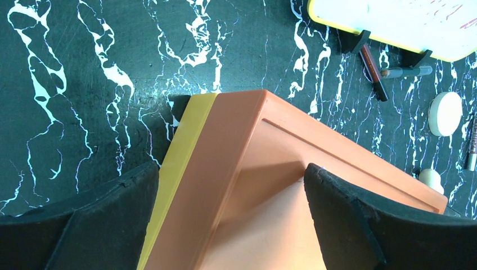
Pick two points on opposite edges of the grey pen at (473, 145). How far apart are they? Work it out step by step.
Actual size ≈ 12.8 cm
Endpoints: (471, 170), (476, 114)
Size in the image = √((476 − 471)² + (170 − 114)²) = 56 px
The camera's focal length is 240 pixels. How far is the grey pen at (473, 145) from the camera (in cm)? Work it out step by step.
Depth = focal length × actual size / size in the image = 240 × 12.8 / 56 = 54.9 cm
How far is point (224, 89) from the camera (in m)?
0.28
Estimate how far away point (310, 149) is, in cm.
14.2
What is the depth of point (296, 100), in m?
0.32
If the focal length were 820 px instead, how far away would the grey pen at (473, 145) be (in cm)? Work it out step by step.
Depth = focal length × actual size / size in the image = 820 × 12.8 / 56 = 187.4 cm
